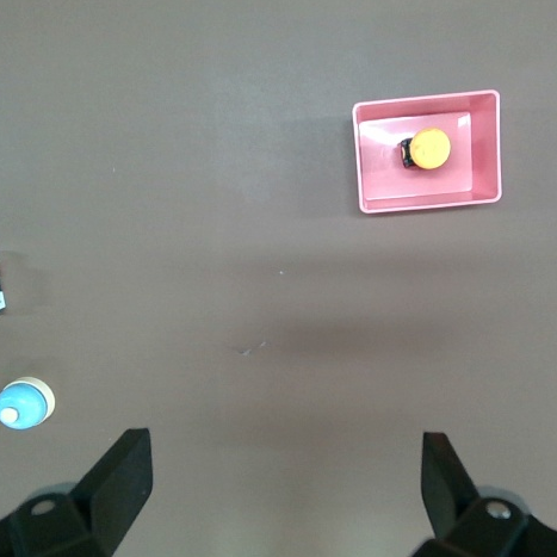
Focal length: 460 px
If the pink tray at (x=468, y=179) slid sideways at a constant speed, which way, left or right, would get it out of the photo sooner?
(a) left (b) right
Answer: b
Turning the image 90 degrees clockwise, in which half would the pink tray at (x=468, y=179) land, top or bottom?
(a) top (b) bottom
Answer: b
